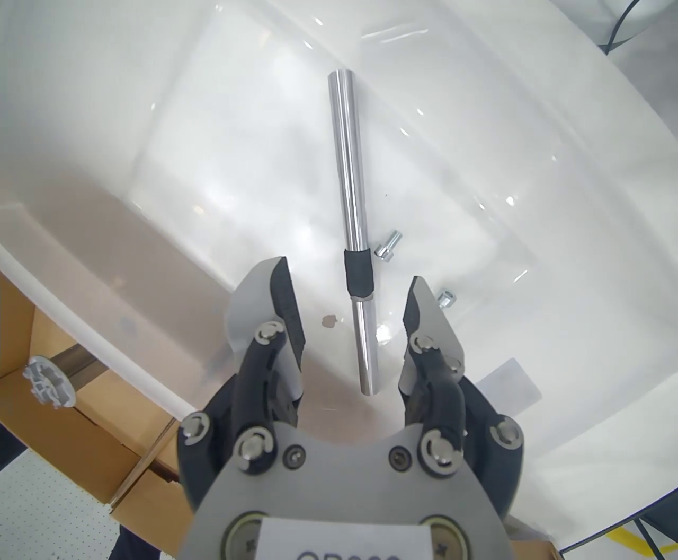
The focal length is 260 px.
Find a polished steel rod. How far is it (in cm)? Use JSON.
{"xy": [351, 211], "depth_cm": 16.8}
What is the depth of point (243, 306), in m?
0.104
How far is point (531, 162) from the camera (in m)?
0.145
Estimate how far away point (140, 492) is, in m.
0.290
